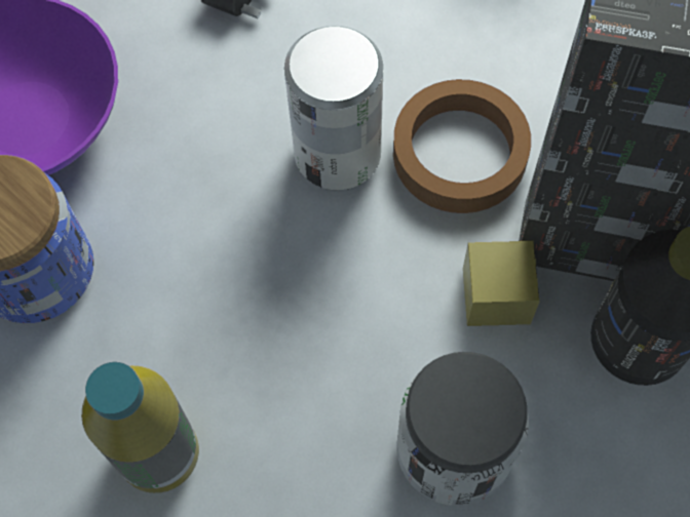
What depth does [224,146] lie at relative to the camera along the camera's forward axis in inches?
32.92

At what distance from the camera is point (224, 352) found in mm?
768

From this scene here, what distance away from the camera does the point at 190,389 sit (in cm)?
75.8

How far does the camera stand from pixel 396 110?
33.34 inches

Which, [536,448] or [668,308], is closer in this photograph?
[668,308]

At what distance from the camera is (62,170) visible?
32.67 inches

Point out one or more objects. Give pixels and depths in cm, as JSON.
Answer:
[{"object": "can", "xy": [335, 106], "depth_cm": 71.0}, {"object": "block", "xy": [500, 283], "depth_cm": 73.7}, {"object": "jar", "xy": [461, 428], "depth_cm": 64.2}, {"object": "bottle", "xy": [139, 427], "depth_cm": 62.4}]

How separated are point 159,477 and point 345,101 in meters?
0.269

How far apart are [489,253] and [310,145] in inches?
5.73

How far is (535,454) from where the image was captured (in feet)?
2.410

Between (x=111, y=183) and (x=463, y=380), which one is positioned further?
(x=111, y=183)

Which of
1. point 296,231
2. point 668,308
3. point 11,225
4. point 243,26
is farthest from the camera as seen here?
point 243,26

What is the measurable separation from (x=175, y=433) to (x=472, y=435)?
17.8 cm

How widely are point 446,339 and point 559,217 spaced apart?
12.1 cm

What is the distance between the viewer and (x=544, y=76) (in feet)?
2.812

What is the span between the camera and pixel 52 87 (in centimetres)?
85.5

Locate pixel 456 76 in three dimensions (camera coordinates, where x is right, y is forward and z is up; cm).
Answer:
(8.8, 85.9, 14.4)

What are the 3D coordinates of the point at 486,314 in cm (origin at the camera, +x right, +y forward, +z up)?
(9.7, 75.2, -3.9)
